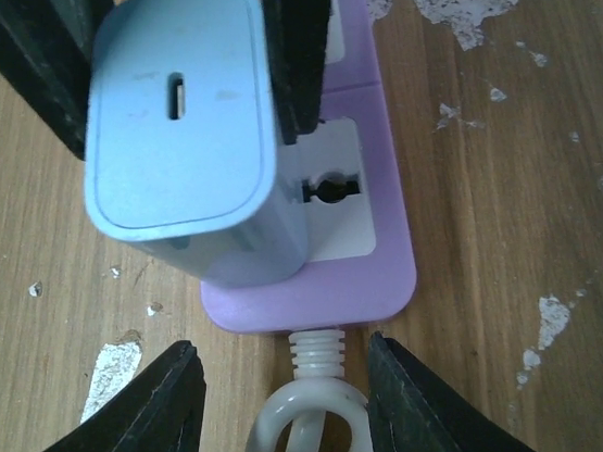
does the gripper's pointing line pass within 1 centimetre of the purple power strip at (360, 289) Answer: No.
